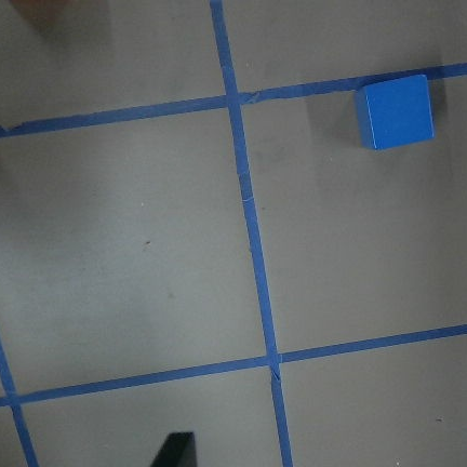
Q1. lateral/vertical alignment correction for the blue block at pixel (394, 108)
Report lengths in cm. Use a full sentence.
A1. Relative to where the gripper currently aims, the blue block at pixel (394, 108) lies 5.3 cm to the right and 15.2 cm up.

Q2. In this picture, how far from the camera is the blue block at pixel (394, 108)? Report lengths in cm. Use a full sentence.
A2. The blue block at pixel (394, 108) sits 39.2 cm from the camera.

